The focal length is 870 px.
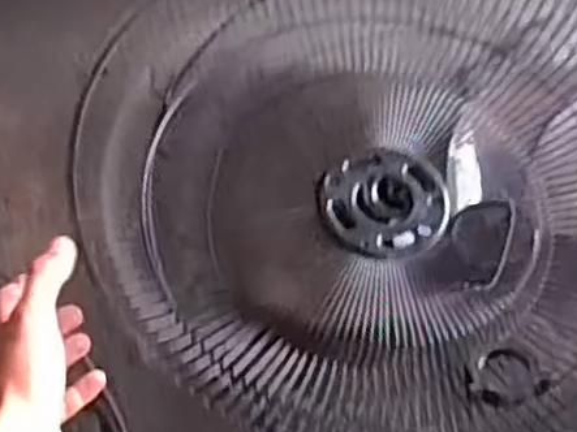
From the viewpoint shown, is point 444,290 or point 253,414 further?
point 444,290

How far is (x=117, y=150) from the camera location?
0.61 m

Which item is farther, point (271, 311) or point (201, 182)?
point (201, 182)

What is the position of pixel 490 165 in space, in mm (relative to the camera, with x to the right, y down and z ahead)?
(150, -36, 674)

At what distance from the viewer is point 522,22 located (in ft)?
2.40

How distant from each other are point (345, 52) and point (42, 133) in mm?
261

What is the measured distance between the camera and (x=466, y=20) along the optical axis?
2.417ft

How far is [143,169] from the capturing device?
63.9 cm

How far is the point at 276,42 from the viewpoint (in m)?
0.72

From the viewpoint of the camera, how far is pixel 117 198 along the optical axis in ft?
1.96

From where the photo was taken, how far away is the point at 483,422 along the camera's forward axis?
22.37 inches

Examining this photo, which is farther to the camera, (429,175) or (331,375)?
(429,175)

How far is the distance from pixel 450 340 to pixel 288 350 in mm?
110

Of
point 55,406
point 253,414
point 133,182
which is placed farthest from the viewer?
point 133,182

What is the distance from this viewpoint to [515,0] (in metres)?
0.73

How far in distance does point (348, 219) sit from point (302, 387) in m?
0.13

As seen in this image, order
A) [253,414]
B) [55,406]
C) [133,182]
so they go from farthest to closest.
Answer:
[133,182] > [253,414] > [55,406]

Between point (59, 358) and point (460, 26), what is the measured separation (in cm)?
45.3

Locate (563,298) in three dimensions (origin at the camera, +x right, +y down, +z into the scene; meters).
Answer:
(0.191, 0.059, 0.621)

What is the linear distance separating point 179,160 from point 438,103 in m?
0.22

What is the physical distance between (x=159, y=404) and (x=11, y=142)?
266 mm

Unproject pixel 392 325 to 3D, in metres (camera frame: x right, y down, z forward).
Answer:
(0.072, 0.077, 0.606)

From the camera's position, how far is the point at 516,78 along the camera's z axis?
0.73m
